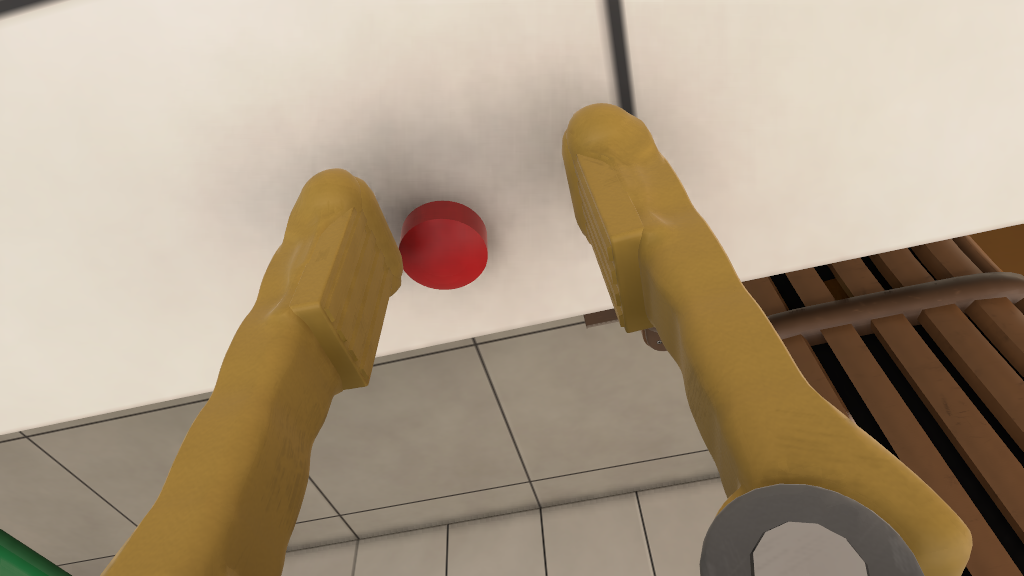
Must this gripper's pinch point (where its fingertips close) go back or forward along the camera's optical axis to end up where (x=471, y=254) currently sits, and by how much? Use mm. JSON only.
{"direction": "forward", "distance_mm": 19}

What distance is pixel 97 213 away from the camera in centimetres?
15.2

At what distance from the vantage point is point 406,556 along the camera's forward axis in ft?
5.284

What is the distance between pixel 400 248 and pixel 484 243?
0.021 metres

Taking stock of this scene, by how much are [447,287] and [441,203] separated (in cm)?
2.2

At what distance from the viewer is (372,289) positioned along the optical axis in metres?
0.123

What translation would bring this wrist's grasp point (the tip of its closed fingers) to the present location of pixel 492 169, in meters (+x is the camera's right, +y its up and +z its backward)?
(0.003, 0.010, -0.015)

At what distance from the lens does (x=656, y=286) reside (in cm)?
9.3

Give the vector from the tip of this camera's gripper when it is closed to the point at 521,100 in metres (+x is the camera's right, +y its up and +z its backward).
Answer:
(0.010, 0.023, -0.005)

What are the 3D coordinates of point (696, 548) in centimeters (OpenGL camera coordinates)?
(42.8, -60.4, -145.4)

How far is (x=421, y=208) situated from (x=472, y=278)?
0.022 metres

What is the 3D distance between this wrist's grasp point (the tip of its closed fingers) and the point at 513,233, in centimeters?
2.9

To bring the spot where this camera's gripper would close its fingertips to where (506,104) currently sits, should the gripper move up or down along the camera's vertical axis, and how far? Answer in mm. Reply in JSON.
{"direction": "up", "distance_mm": 22}

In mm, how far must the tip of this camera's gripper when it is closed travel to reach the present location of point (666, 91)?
49

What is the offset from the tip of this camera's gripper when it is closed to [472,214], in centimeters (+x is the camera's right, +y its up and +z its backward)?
(-0.2, 0.0, -2.1)

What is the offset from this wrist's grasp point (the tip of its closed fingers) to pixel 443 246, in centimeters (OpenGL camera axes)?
(-0.9, -0.9, -1.6)

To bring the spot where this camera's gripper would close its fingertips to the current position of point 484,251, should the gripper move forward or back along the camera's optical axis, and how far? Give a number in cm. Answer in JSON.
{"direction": "forward", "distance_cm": 2.0}

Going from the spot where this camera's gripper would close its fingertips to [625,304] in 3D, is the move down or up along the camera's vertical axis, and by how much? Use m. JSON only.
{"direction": "down", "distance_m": 0.021}

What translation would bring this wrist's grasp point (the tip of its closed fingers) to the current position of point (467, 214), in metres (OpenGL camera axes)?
(-0.003, -0.001, -0.019)

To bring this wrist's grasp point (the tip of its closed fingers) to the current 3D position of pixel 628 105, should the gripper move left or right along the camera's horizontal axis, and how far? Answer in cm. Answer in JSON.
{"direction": "right", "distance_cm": 3.4}
